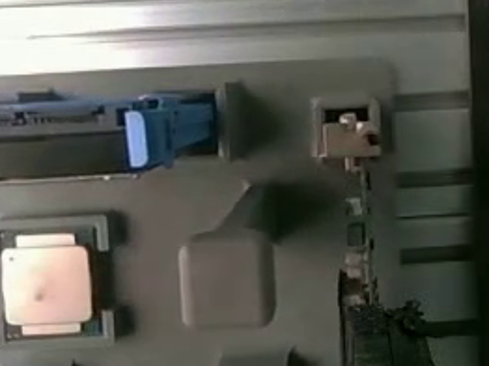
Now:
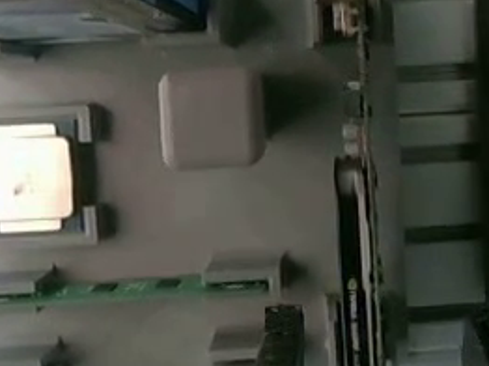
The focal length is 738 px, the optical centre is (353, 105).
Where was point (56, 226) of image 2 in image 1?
[76, 329]
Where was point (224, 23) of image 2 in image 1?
[234, 138]
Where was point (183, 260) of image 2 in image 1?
[195, 356]
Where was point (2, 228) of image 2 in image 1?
[25, 331]
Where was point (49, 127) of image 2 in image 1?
[69, 237]
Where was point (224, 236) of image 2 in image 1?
[234, 334]
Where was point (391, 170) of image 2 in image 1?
[391, 272]
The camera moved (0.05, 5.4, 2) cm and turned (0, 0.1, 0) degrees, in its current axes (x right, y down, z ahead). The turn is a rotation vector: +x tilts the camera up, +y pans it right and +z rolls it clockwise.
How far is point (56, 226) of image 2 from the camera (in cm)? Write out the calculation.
Same point in image 1: (76, 329)
Lens distortion: small
Without the rotation = (76, 329) rotated by (0, -0.1, 0) degrees = (75, 329)
Disparity in y = 329 − 226 = 103 px
Pixels from centre = 329 − 105 = 224 px
Depth = (focal length × move down − pixels from centre × move ahead) ÷ disparity = (738 × 5.4 − 224 × 2) ÷ 103 = (3985.2 − 448) ÷ 103 = 3537.2 ÷ 103 = 34.3 cm
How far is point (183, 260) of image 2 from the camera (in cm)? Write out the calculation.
Same point in image 1: (195, 356)
Lens distortion: small
Without the rotation = (195, 356) rotated by (0, -0.1, 0) degrees = (194, 356)
Disparity in y = 356 − 260 = 96 px
Pixels from centre = 356 − 105 = 251 px
Depth = (focal length × move down − pixels from centre × move ahead) ÷ disparity = (738 × 5.4 − 251 × 2) ÷ 96 = (3985.2 − 502) ÷ 96 = 3483.2 ÷ 96 = 36.3 cm
